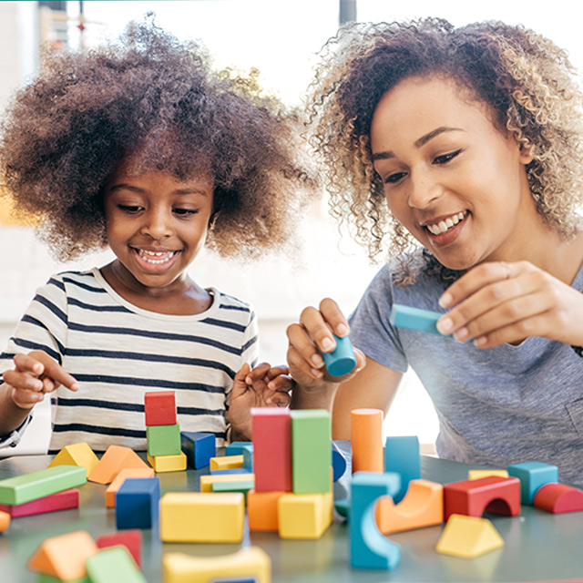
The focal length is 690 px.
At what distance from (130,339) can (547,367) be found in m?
0.70

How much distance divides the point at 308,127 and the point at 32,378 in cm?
68

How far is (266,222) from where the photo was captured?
1.40m

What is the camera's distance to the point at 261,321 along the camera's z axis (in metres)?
2.93

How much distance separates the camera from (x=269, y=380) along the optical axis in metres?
1.09

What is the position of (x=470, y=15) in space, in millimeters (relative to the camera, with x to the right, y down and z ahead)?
(646, -998, 2488)

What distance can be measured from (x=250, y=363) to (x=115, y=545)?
740 mm

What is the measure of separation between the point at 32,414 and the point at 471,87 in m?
0.86

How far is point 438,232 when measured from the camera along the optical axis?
1044mm

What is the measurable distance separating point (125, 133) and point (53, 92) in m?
0.17

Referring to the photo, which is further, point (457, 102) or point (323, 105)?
point (323, 105)

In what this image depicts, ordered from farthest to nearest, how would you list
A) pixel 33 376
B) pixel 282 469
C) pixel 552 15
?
pixel 552 15
pixel 33 376
pixel 282 469

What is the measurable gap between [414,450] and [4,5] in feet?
8.92

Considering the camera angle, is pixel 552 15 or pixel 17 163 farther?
pixel 552 15

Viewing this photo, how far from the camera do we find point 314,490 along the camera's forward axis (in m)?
0.62

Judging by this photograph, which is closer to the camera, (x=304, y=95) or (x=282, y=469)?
(x=282, y=469)

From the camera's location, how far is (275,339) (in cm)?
288

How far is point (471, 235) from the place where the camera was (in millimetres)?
1033

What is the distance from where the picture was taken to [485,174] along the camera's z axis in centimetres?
101

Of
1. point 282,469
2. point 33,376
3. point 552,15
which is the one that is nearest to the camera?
point 282,469

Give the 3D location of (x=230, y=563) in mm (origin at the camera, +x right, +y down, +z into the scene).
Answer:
(-41, 182, 461)

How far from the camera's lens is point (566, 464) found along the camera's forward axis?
1.07 metres

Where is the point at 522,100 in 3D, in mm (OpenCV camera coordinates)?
(352, -291, 1052)
